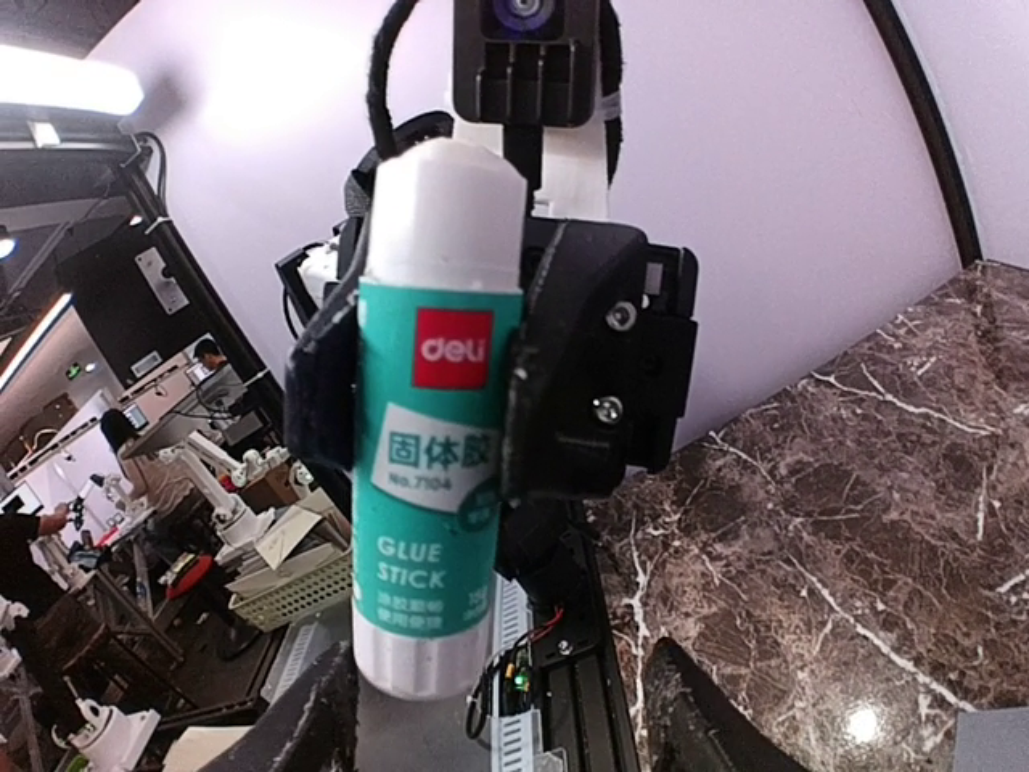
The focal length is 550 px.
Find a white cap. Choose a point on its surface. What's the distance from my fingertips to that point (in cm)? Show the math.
Where the fingertips would meet: at (501, 666), depth ≈ 9.4 cm
White cap: at (447, 209), depth ≈ 6.7 cm
Forward = object depth - fingertip depth = 6.7 - 9.4 = -2.7 cm
Right of the fingertips ≈ -0.7 cm
Down from the fingertips ≈ -7.4 cm
Straight-line distance = √(forward² + right² + down²) = √((-2.7)² + (-0.7)² + (-7.4)²) = 7.9 cm
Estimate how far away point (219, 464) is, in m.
1.17
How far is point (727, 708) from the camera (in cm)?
6.7
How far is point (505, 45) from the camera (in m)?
0.12
